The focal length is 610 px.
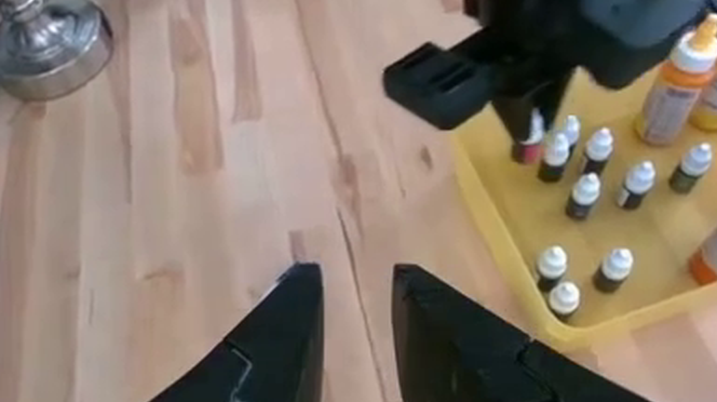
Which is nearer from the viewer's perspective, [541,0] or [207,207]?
[541,0]

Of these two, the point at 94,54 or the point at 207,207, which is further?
the point at 94,54

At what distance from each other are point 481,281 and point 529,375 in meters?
0.400

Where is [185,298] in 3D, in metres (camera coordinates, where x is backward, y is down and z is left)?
(-0.470, 0.077, 0.137)

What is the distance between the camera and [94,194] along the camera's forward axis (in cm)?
53.1

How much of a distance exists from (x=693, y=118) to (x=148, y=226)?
0.461m

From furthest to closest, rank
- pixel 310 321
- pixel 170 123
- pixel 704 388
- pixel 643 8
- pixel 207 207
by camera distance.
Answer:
pixel 170 123 > pixel 207 207 > pixel 704 388 > pixel 643 8 > pixel 310 321

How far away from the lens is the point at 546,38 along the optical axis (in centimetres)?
32.0

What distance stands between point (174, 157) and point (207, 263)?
11.9 cm

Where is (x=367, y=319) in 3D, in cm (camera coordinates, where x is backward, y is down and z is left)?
(-45.2, 8.7, -0.6)

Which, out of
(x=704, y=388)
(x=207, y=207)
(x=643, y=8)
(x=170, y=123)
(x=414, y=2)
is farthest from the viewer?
(x=414, y=2)

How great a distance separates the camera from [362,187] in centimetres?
51.4

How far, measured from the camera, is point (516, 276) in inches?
16.80

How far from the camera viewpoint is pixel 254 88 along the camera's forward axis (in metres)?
0.585

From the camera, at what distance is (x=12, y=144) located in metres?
0.570

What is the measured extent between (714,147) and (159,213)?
0.461 meters

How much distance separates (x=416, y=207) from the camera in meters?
0.500

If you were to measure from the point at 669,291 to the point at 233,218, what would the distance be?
0.334 meters

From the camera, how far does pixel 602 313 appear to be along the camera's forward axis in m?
0.440

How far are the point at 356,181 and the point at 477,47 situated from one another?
0.657 feet

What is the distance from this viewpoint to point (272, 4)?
2.130ft

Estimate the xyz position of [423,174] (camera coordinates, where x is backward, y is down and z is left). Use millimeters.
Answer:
(-516, -23, -53)

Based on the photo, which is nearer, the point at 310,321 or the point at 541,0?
the point at 310,321
